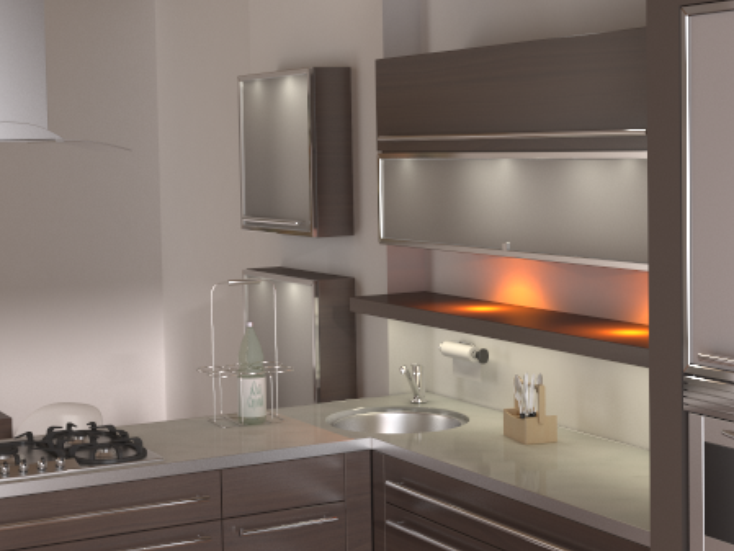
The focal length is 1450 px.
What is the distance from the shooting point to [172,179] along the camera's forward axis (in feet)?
23.0

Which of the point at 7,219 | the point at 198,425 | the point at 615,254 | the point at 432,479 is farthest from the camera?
the point at 7,219

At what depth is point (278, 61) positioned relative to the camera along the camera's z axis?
5.61 meters

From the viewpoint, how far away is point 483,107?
164 inches

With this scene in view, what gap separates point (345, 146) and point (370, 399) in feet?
2.96

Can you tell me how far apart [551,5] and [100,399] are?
359cm

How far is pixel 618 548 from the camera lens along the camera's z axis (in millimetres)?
3378

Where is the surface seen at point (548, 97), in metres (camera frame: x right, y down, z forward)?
(0.48, -0.48, 3.89)

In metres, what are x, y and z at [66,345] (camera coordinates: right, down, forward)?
(-1.46, 0.34, 6.97)

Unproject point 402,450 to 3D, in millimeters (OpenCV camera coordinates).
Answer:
(101, 499, 4180)

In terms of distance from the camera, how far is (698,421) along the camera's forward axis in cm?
306

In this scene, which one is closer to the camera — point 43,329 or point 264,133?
point 264,133

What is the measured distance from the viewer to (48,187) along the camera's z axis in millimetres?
6866

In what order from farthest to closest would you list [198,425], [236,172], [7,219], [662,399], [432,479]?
1. [7,219]
2. [236,172]
3. [198,425]
4. [432,479]
5. [662,399]

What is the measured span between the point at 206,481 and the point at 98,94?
11.0ft

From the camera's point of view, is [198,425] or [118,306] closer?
[198,425]

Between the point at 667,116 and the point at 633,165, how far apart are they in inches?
21.7

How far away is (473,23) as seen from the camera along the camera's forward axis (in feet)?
15.5

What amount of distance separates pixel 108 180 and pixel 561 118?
3.63m

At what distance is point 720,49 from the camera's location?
2.95 m

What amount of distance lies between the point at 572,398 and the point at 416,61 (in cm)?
113

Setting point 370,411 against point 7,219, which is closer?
point 370,411

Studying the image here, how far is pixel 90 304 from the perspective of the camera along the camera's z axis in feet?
23.0
